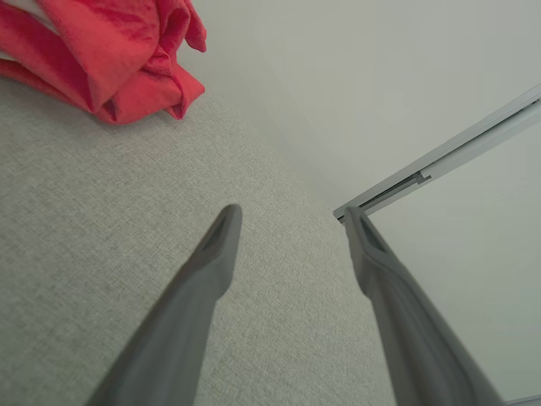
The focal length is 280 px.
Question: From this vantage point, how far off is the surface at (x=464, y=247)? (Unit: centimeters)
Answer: roughly 71.7 centimeters

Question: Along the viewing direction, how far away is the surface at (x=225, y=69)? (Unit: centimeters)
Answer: roughly 65.1 centimeters

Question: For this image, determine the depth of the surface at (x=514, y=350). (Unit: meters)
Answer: roughly 0.828 meters

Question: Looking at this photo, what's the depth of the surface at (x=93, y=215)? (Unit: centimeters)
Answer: roughly 17.5 centimeters

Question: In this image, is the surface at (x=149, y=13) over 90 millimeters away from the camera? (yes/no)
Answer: yes

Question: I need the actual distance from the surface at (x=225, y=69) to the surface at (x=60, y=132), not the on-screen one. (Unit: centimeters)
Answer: roughly 53.6 centimeters

